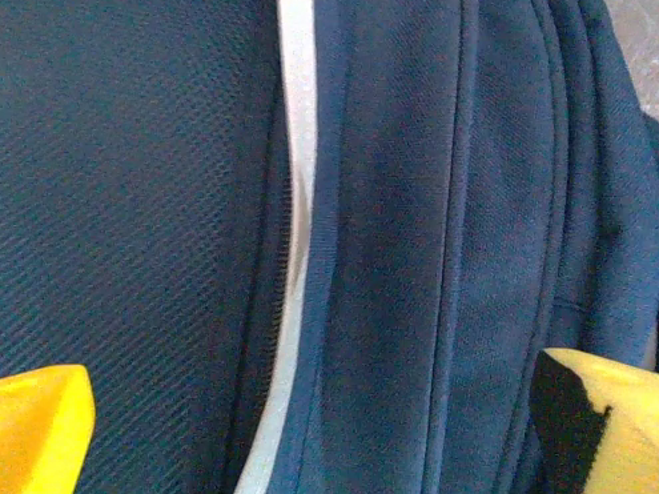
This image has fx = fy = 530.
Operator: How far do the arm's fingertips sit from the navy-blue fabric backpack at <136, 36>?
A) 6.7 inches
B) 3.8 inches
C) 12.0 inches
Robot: B
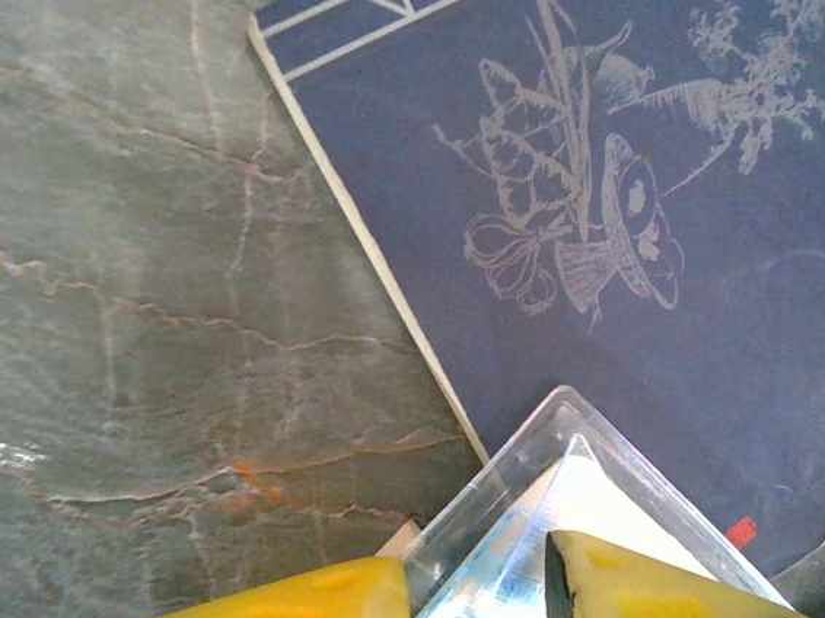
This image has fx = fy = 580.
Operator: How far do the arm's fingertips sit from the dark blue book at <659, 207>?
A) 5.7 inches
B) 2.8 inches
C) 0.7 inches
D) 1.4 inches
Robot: B
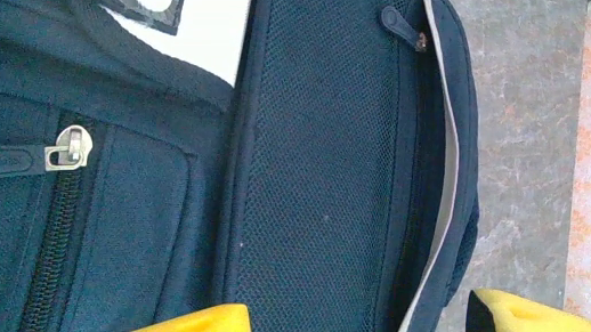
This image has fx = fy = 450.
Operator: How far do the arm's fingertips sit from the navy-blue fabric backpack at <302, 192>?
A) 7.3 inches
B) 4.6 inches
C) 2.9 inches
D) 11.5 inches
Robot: B
